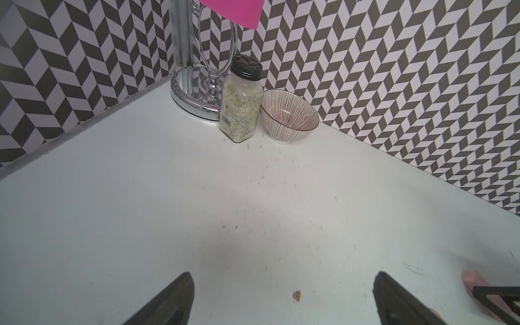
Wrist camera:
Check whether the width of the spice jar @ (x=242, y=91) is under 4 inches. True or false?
True
